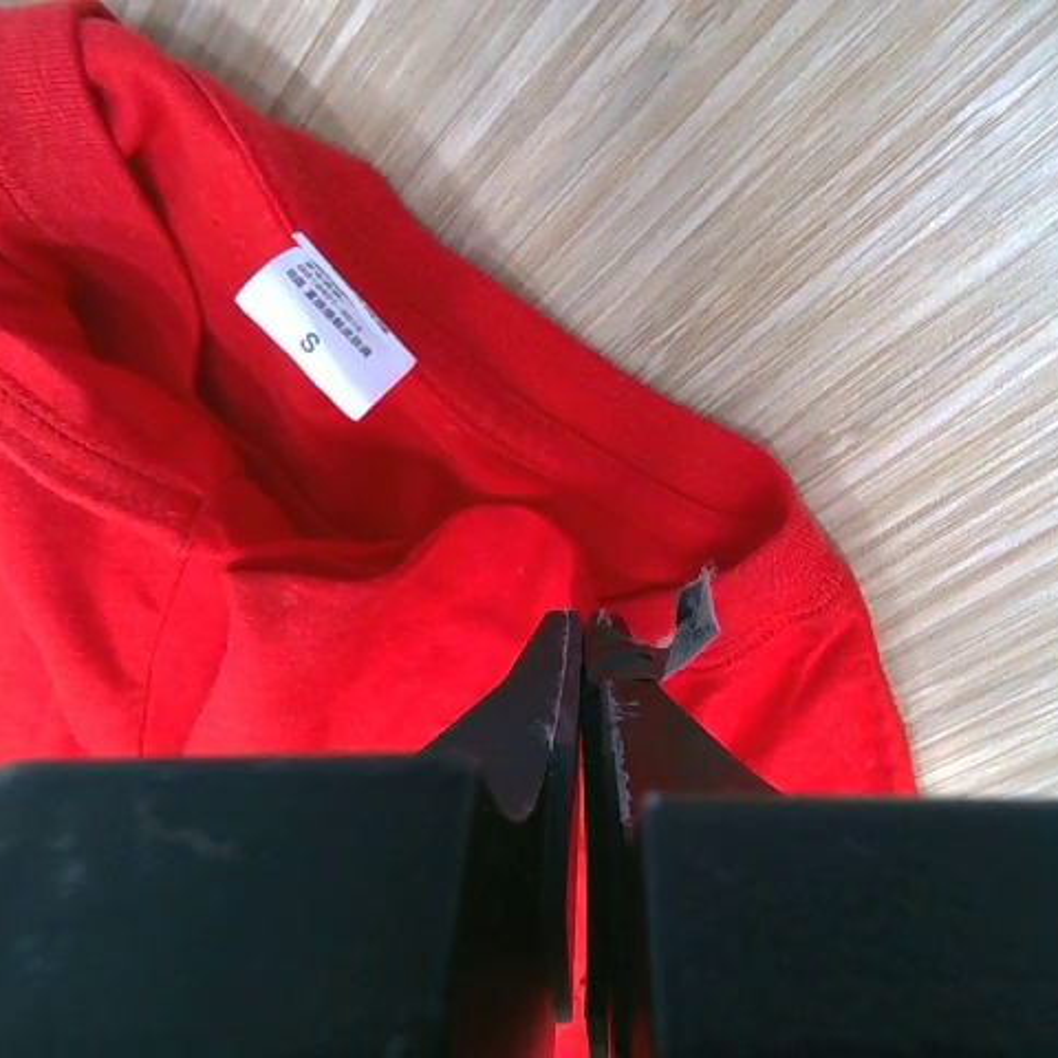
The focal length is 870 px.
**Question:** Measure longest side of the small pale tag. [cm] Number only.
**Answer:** 2.5

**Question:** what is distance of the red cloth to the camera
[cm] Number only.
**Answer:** 16.1

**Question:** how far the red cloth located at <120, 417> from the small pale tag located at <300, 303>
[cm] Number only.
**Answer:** 5.8

